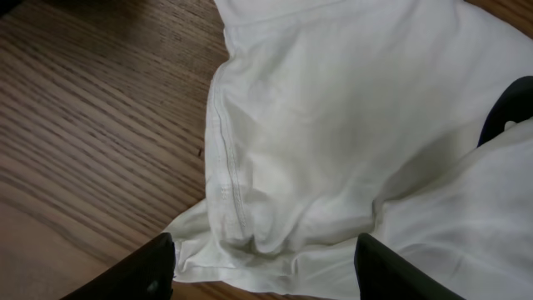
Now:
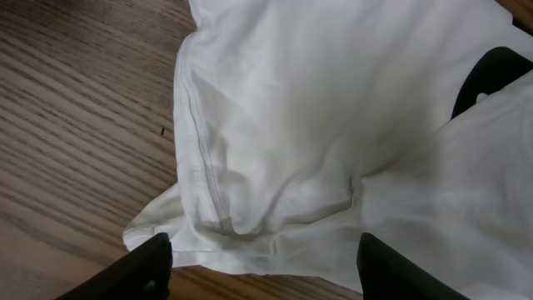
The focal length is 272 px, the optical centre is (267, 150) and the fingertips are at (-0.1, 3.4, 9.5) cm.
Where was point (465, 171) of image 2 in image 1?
[491, 198]
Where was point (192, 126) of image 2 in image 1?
[222, 147]
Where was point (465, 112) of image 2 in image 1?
[492, 139]
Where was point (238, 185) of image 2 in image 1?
[263, 204]
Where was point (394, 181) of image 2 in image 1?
[417, 206]
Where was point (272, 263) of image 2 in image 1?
[293, 283]
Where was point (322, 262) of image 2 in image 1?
[343, 284]
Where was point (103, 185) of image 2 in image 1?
[141, 200]
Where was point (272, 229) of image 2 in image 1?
[294, 249]
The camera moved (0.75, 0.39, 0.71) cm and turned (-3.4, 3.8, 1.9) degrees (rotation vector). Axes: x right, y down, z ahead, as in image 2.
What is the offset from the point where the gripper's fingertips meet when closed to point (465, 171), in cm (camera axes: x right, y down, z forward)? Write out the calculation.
Same point in image 1: (491, 198)
Lens distortion: small
With the camera's turn undone = (491, 198) rotated by (3.4, -3.8, -1.9) degrees = (462, 173)
Shift in x = 462 - 465 = -3 px, too small to triangulate
Estimated depth ≈ 14.3 cm
Right of the camera ≈ 10.6 cm
Down from the camera ≈ 1.1 cm
Offset = (right, down, depth) - fingertips = (10.6, 1.1, 14.3) - (-0.1, 3.4, 9.5) = (10.7, -2.3, 4.8) cm
Would closing now pinch that exact spot? no
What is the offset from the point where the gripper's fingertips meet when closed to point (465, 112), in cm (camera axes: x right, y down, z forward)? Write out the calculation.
Same point in image 1: (492, 139)
Lens distortion: small
With the camera's turn undone = (492, 139) rotated by (3.4, -3.8, -1.9) degrees = (463, 117)
Shift in y = 117 - 112 = 5 px, too small to triangulate
Estimated depth ≈ 14.4 cm
Right of the camera ≈ 10.7 cm
Down from the camera ≈ -2.1 cm
Offset = (right, down, depth) - fingertips = (10.7, -2.1, 14.4) - (-0.1, 3.4, 9.5) = (10.8, -5.5, 4.9) cm
Would closing now pinch that exact spot? no
